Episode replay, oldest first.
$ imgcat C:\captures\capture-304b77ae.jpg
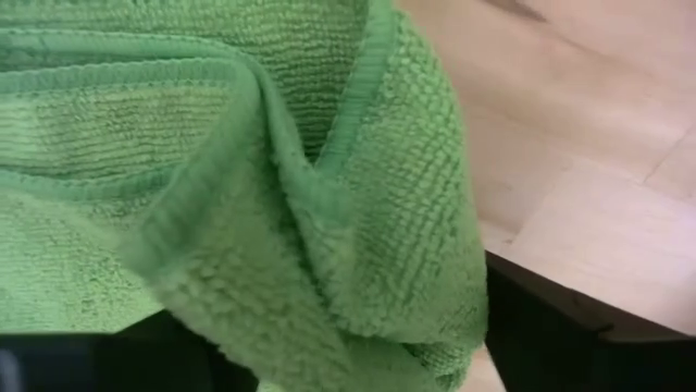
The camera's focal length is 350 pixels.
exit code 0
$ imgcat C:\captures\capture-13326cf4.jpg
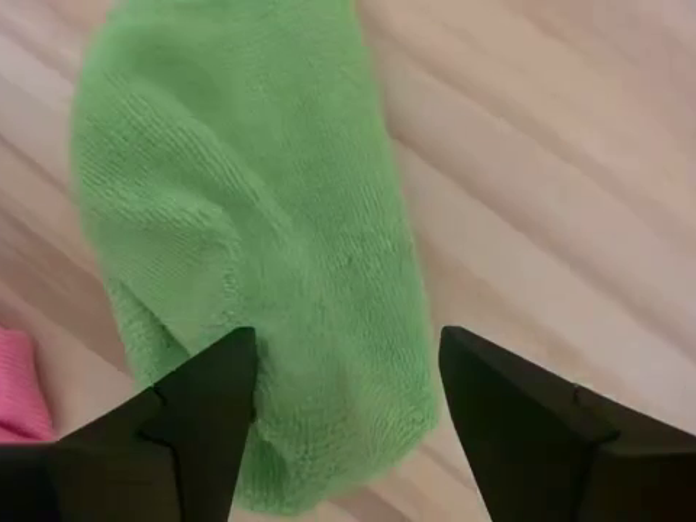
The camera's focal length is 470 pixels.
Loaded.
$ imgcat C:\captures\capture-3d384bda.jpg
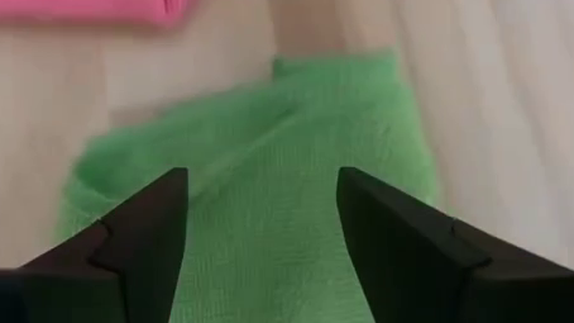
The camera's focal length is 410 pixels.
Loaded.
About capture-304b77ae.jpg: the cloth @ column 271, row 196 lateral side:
Left
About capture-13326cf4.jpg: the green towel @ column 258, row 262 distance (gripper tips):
4 centimetres
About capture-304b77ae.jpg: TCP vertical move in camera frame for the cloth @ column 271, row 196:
Up
